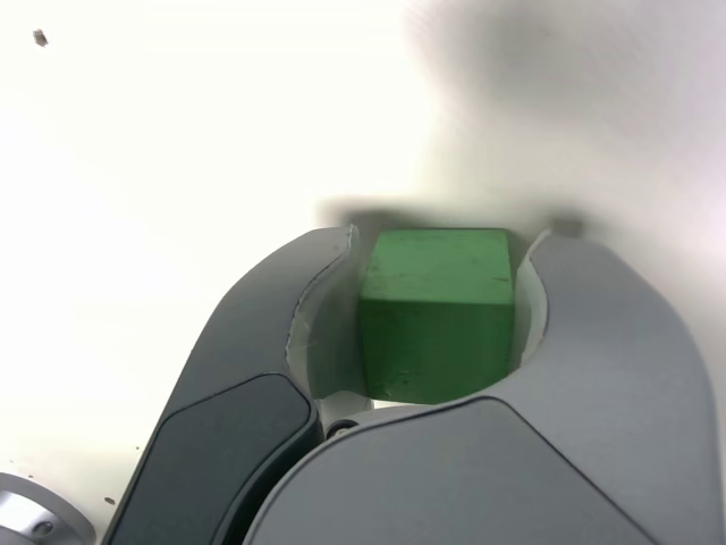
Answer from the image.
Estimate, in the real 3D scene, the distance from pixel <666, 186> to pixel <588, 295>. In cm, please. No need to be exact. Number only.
7
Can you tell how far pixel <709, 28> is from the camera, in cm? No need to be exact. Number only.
10
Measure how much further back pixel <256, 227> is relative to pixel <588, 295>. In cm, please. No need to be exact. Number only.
8
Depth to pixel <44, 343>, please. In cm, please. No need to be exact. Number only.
23
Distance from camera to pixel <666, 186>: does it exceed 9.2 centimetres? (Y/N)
Y
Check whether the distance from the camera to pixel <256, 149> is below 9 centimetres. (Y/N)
N
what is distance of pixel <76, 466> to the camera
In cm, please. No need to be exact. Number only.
30
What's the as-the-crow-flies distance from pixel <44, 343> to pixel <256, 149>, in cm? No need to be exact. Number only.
18
